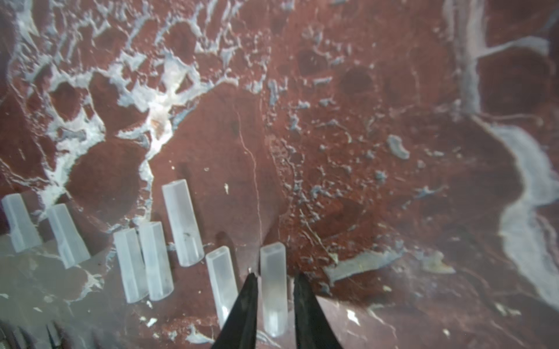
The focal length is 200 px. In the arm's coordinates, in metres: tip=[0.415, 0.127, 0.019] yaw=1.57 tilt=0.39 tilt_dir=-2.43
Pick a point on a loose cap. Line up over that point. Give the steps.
Loose cap: at (272, 290)
Going straight down, the gripper lands at: (275, 283)
Offset right in the picture: about -0.001 m
Offset up in the picture: about -0.002 m
Picture right, in the arm's axes = (cos(yaw), sin(yaw)) = (cos(1.57), sin(1.57)) = (0.001, 1.000)
Picture up, in the arm's axes = (-sin(yaw), cos(yaw)) = (-1.000, 0.001)
Move = offset right * picture right + offset up * picture up = -0.001 * (0.001, 1.000) + (-0.002) * (-1.000, 0.001) = (0.002, -0.001) m
New position = tip + move = (0.415, 0.127) + (0.002, -0.001) = (0.417, 0.126) m
Length of the move = sqrt(0.002^2 + (-0.001)^2) = 0.002 m
Lined up already (within 0.02 m)? 0.002 < 0.02, so yes
